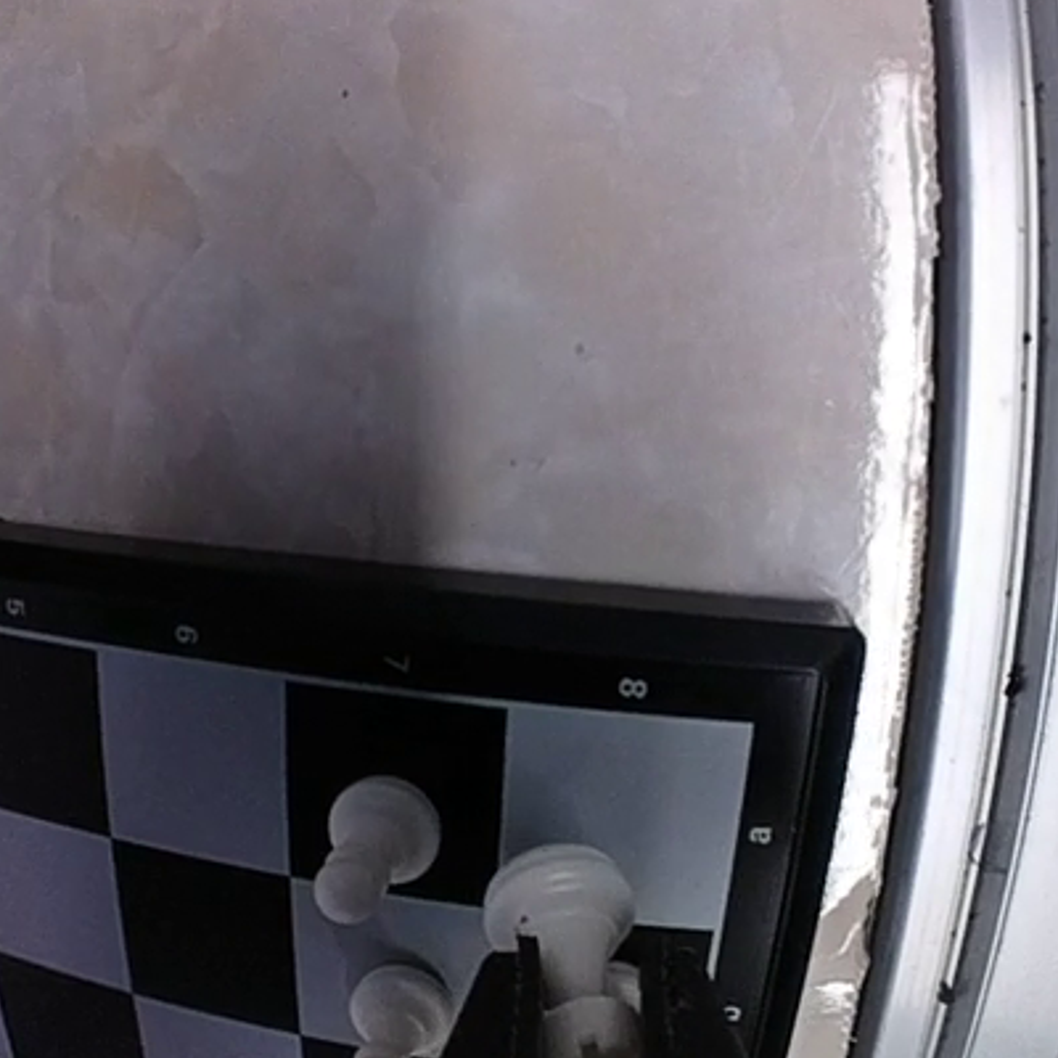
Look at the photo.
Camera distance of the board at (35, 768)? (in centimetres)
13.1 centimetres
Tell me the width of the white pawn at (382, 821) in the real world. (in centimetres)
1.4 centimetres
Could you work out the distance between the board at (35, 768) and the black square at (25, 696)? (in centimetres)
1.2 centimetres
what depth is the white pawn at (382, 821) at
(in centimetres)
12.0 centimetres
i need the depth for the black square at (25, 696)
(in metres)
0.129 metres
